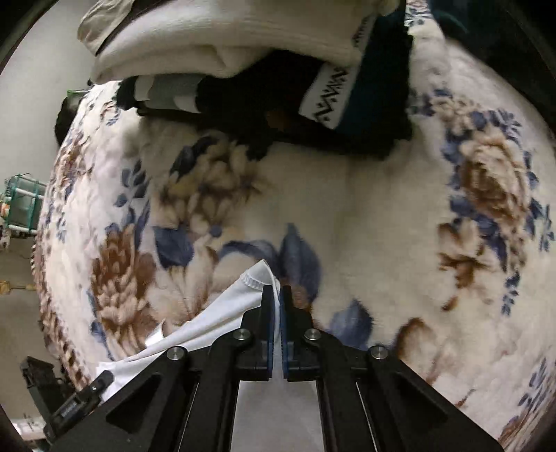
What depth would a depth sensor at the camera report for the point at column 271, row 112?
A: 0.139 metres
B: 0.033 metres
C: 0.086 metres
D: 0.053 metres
A
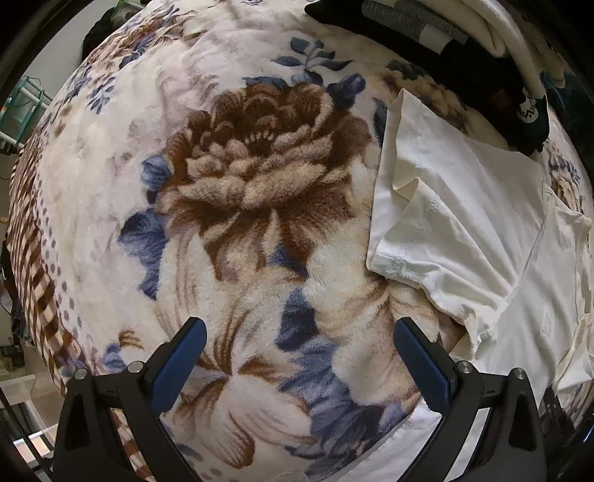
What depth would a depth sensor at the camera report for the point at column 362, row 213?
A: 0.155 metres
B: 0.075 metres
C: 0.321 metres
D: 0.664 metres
A
